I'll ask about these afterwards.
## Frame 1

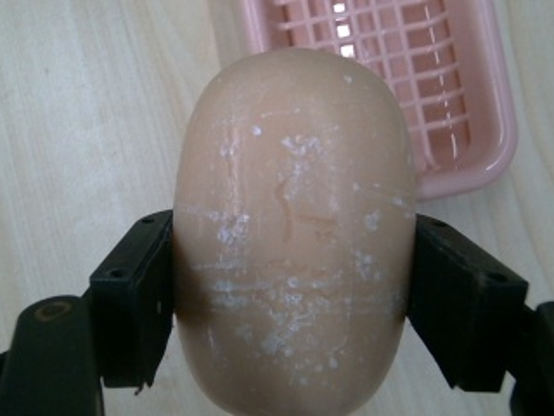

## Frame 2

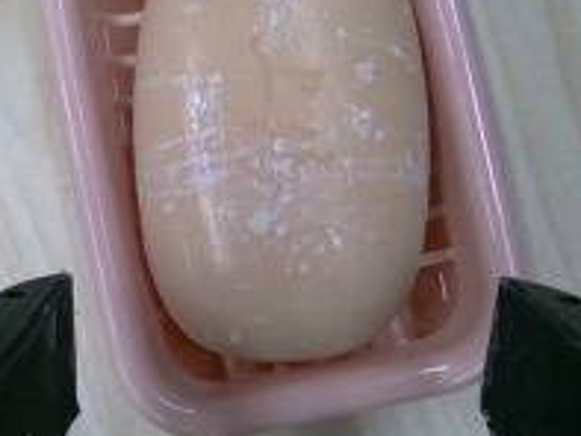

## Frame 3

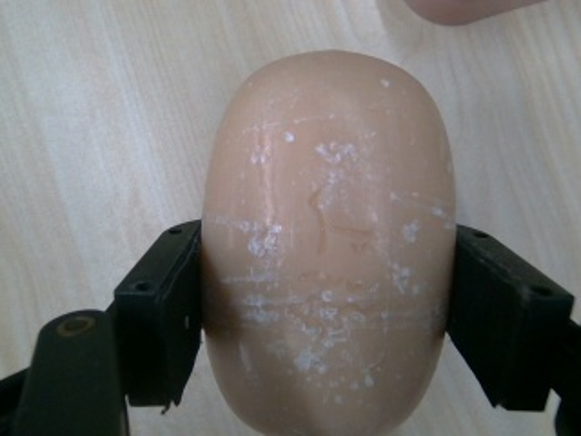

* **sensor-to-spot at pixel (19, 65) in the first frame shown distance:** 0.153 m
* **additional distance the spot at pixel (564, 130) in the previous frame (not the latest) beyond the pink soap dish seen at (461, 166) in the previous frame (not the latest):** 0.032 m
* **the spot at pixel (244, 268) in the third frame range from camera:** 0.074 m
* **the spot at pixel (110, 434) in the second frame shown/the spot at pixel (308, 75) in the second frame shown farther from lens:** The spot at pixel (110, 434) in the second frame shown
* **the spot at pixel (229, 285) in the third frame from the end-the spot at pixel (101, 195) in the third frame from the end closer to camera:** The spot at pixel (229, 285) in the third frame from the end
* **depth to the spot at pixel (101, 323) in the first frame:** 0.064 m
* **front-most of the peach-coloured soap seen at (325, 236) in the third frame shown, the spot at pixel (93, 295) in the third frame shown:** The peach-coloured soap seen at (325, 236) in the third frame shown
